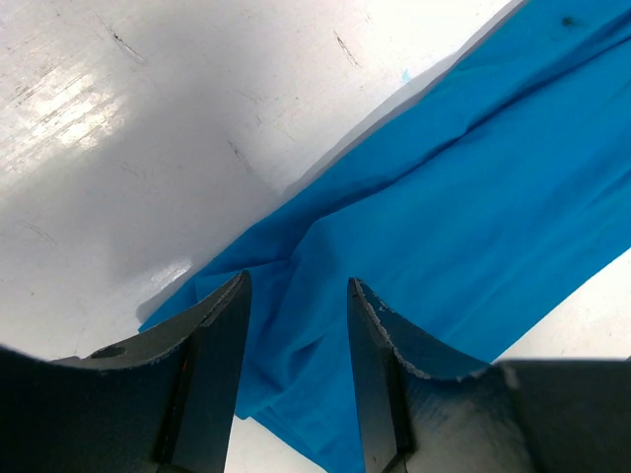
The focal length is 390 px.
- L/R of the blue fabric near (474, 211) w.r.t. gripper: right
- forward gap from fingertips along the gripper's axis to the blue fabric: 61 mm
